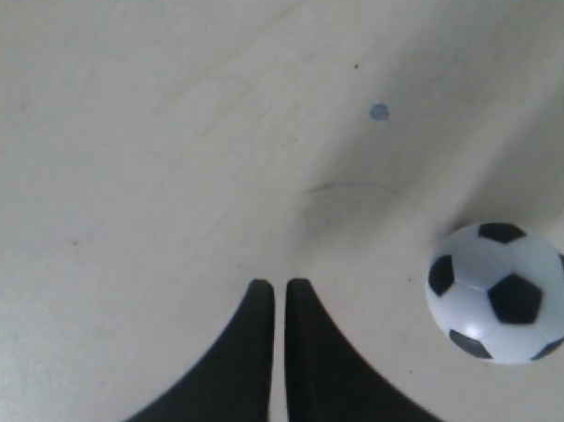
Distance, the spot at x=455, y=20 to the spot at x=8, y=286? Report lengths in millimeters. Answer in JSON.
Answer: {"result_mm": 128}
From the camera, how far is the spot at x=259, y=98? Report lengths in millimeters. Answer in JSON.
Answer: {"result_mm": 107}
camera to the spot at x=332, y=10 distance pls
Report lengths in millimeters. Answer in JSON.
Answer: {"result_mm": 100}
Say whether the spot at x=8, y=286 is located less than 67 mm from the camera that shot this. Answer in JSON.
Answer: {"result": false}
